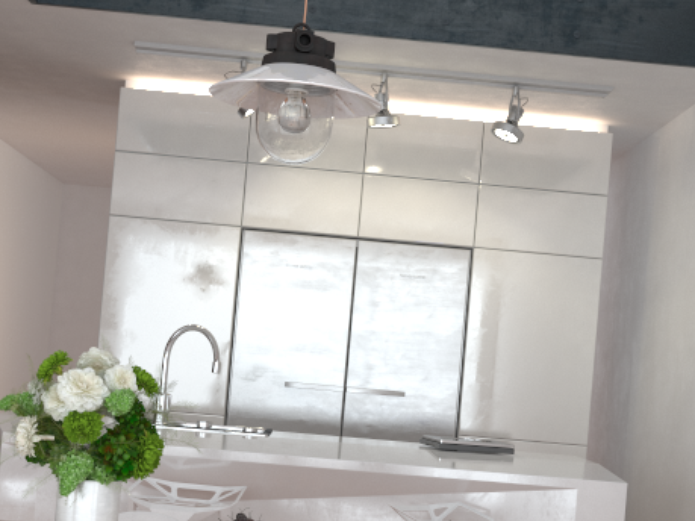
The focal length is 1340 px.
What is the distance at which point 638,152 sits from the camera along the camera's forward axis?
7144 mm

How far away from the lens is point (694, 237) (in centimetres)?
585

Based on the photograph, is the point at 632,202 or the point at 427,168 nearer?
the point at 427,168

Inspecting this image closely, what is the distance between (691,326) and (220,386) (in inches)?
88.0

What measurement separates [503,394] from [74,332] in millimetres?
5458

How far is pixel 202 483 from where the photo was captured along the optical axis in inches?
180

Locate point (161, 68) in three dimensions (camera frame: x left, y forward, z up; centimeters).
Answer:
(87, 638, 89)

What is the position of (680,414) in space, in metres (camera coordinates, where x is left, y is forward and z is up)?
(-1.45, 5.78, -0.67)

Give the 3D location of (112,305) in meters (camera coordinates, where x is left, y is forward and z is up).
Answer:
(1.12, 6.48, -0.22)

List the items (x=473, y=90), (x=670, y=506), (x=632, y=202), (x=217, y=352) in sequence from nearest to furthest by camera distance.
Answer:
(x=217, y=352) → (x=670, y=506) → (x=473, y=90) → (x=632, y=202)

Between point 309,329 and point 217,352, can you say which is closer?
point 217,352

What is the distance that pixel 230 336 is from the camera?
21.2 ft

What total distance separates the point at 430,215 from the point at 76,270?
5.26 m

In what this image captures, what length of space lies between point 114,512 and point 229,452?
1732mm

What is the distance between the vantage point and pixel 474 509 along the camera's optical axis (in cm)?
445

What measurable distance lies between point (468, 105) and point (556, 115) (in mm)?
443

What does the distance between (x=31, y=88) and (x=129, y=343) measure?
159cm

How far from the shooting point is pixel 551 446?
21.2 feet

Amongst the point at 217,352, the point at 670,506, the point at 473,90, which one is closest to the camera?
the point at 217,352

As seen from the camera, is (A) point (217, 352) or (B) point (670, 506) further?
(B) point (670, 506)

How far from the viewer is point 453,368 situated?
6489 mm

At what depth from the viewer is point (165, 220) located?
21.4 feet

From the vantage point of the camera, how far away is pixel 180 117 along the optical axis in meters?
6.56
